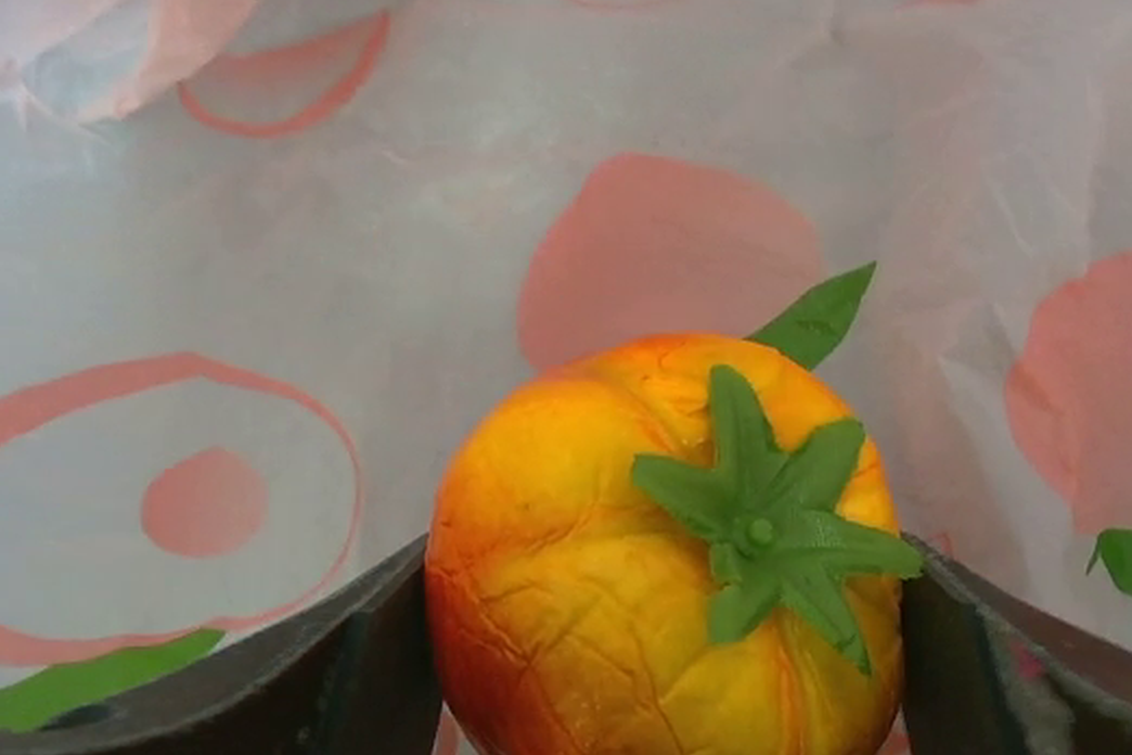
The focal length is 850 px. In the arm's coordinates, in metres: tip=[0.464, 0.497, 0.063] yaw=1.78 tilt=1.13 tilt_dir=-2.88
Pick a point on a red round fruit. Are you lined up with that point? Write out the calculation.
Red round fruit: pixel (623, 567)
Going straight down, the gripper lands at: (670, 554)
Error right in the image: about 0.000 m
Error up in the image: about -0.007 m
Image right, in the arm's axes = (cos(yaw), sin(yaw)) = (cos(1.78), sin(1.78)) = (-0.208, 0.978)
Image up, in the arm's axes = (-sin(yaw), cos(yaw)) = (-0.978, -0.208)
Move = error right * image right + error up * image up = 0.000 * (-0.208, 0.978) + (-0.007) * (-0.978, -0.208) = (0.007, 0.001) m
Goal = tip + move = (0.464, 0.497) + (0.007, 0.001) = (0.471, 0.498) m
Length of the move = sqrt(0.007^2 + 0.001^2) = 0.007 m
Lined up (within 0.02 m)? 0.007 < 0.02, so yes
